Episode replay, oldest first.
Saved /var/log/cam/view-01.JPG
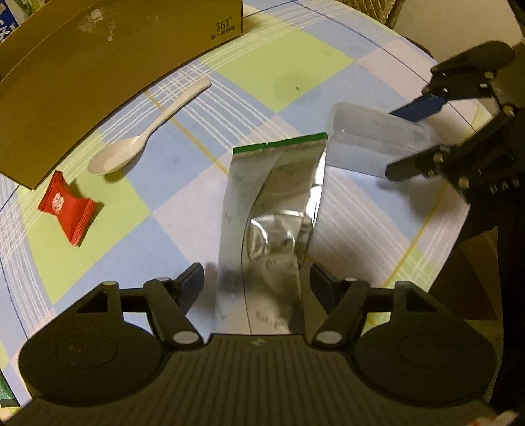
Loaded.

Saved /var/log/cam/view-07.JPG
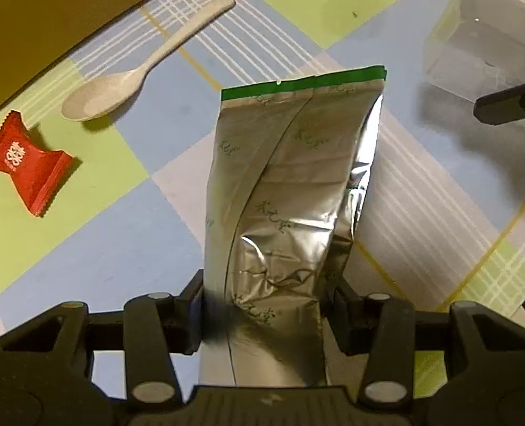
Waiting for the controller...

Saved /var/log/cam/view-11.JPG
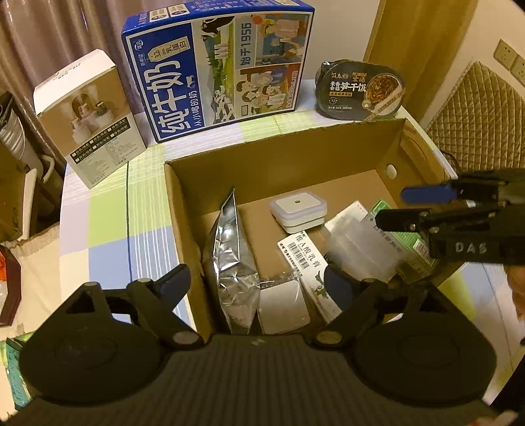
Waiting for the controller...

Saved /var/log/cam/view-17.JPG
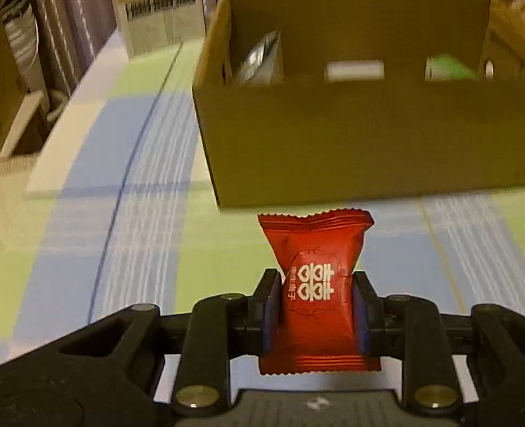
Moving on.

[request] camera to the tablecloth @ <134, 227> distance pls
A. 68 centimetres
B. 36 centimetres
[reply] B
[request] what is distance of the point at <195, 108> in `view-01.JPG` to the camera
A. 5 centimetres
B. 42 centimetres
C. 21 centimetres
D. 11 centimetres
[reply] C
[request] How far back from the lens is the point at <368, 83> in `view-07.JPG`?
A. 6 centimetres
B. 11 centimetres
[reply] B
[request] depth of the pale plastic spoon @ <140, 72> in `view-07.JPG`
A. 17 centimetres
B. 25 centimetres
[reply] B
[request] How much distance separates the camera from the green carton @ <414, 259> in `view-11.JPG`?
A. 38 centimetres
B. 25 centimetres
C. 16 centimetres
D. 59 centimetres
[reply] B
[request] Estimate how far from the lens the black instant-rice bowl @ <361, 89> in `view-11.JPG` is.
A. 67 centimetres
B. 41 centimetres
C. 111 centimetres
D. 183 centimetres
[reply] B
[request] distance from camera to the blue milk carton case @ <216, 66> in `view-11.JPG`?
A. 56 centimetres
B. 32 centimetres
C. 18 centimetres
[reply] B
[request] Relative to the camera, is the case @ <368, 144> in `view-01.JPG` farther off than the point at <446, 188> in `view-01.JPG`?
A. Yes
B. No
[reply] B
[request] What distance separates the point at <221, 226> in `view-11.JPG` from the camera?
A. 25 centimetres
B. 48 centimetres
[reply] A
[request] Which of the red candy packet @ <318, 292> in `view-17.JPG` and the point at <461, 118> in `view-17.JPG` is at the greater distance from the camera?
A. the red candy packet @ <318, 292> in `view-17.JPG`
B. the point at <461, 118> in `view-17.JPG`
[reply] B
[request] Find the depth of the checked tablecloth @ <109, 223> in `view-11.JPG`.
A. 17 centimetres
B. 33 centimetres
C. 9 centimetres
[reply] B
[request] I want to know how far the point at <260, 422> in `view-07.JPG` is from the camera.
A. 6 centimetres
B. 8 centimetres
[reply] A
